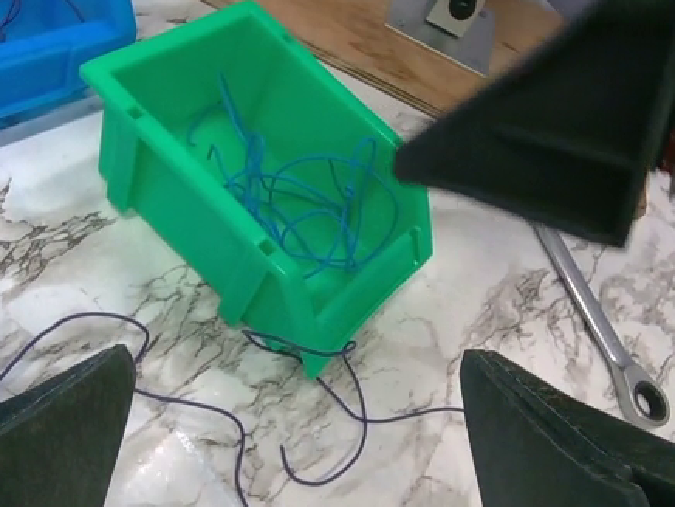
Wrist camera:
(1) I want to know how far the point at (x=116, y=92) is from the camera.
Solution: 28.3 cm
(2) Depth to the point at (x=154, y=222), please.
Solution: 33.8 cm
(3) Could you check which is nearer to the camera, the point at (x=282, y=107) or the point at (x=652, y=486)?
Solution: the point at (x=652, y=486)
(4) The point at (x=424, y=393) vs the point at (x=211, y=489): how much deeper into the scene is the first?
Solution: 7.5 cm
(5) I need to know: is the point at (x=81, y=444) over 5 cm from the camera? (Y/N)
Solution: Y
